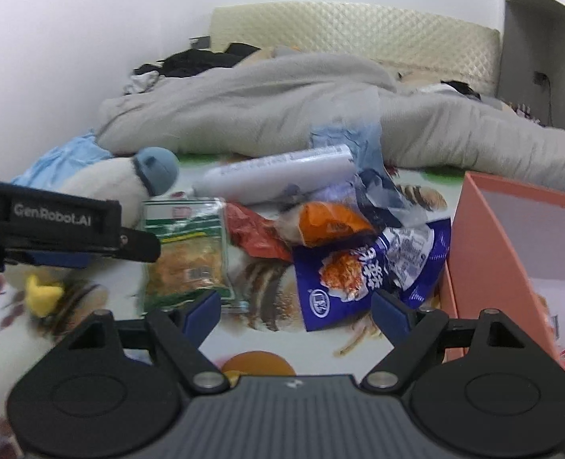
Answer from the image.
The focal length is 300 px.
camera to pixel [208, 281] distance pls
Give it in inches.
11.2 inches
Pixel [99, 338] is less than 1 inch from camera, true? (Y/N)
N
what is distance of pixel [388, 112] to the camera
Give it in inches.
19.6 inches
